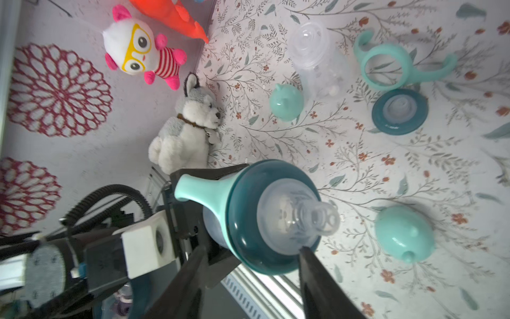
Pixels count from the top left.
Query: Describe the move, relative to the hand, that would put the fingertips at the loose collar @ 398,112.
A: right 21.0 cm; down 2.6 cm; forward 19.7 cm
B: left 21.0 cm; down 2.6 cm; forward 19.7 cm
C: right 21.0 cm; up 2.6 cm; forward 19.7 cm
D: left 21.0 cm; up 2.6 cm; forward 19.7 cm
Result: C
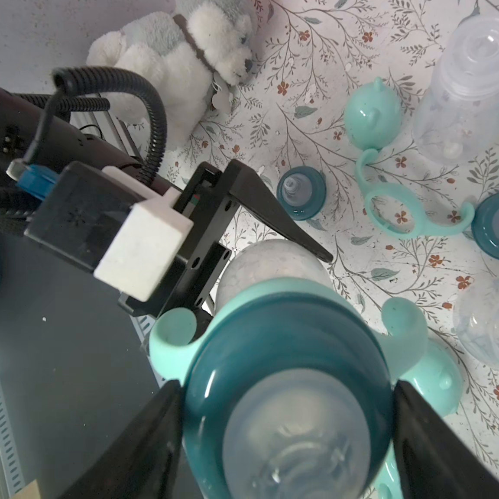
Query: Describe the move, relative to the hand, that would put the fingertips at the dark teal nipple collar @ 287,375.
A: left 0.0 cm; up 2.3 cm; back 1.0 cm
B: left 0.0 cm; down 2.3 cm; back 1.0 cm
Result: A
